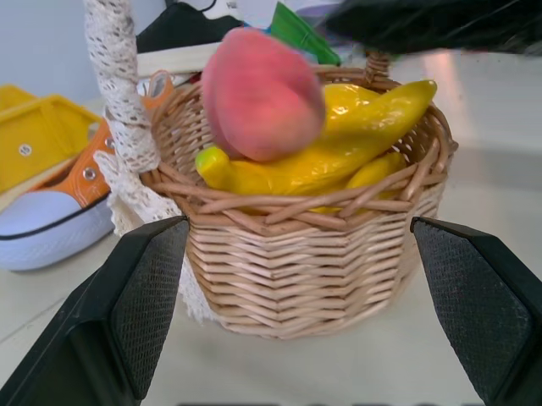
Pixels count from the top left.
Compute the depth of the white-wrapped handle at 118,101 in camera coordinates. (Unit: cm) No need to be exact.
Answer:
Approximately 14 centimetres.
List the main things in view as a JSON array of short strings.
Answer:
["wicker basket", "pink peach", "yellow bananas", "white lace", "black gripper fingers", "yellow, orange and white items in the background"]
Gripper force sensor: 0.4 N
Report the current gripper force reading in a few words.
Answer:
0.4 N
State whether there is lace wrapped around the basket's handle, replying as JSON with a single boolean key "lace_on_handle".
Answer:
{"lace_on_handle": true}
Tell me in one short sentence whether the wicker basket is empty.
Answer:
No, the basket has fruit in it.
